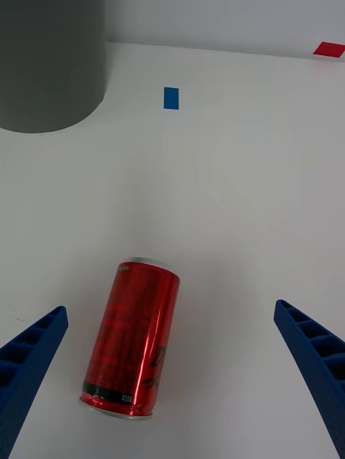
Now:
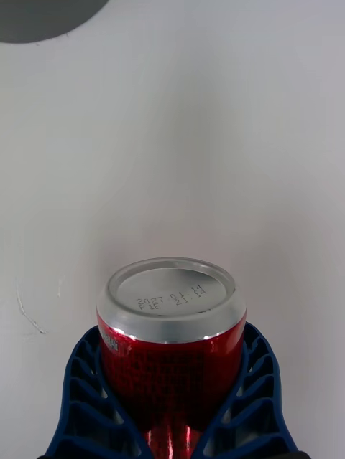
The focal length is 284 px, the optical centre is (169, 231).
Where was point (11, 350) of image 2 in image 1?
out of view
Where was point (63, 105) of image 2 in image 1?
[57, 170]
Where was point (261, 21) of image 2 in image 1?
[175, 138]
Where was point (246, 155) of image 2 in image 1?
[170, 202]
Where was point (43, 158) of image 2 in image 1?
[40, 199]
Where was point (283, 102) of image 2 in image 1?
[189, 176]
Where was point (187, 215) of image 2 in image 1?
[133, 235]
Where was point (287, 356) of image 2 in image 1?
[203, 326]
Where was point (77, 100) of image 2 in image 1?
[66, 169]
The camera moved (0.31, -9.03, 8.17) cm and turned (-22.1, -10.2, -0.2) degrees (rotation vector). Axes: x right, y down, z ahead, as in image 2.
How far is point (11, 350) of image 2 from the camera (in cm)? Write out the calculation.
In image 1: out of view, so can't triangulate
Estimated depth ≈ 18.1 cm
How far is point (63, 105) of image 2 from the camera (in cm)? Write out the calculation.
In image 1: (57, 170)
Lens distortion: small
With the camera's turn undone = (57, 170) rotated by (22.1, 10.2, 0.2) degrees = (99, 45)
Parallax in y = 45 − 105 = -60 px
Pixels from centre = 45 − 231 = -186 px
Depth = (focal length × move down − pixels from centre × move ahead) / parallax = (284 × (-9.03) − (-186) × 8.17) / (-60) = (-2564.52 − (-1519.62)) / (-60) = -1044.9 / (-60) = 17.4 cm
